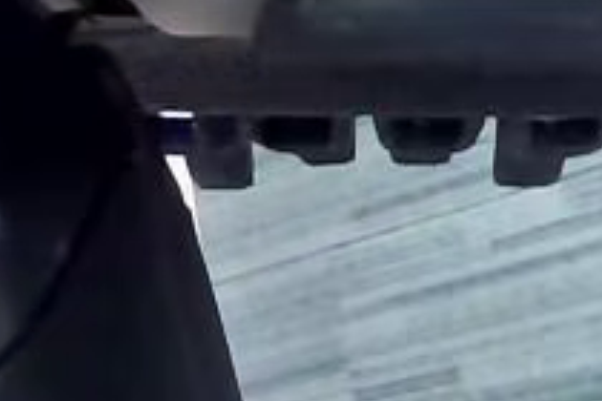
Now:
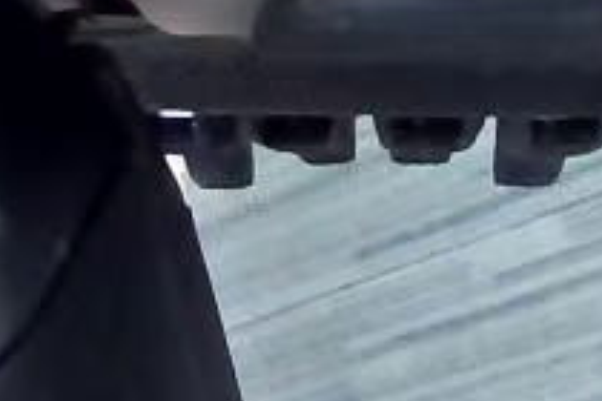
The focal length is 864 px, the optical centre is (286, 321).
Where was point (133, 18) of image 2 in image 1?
on the gripper
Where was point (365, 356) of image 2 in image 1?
[358, 314]
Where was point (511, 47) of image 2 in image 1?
on the gripper
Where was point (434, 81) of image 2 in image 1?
on the gripper
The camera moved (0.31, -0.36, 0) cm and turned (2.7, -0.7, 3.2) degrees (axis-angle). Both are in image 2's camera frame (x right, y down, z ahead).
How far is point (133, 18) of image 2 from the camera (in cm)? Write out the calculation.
Match in image 1: it moves with the camera, so can't triangulate
Depth by eye ~ 6.2 cm
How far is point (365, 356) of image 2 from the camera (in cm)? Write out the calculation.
Match in image 1: (358, 314)
Lens distortion: small
Without the rotation = (358, 314) rotated by (-2.7, 0.7, -3.2) degrees = (369, 350)
Parallax in y = 350 - 356 = -6 px, too small to triangulate
Depth by eye ~ 68.1 cm
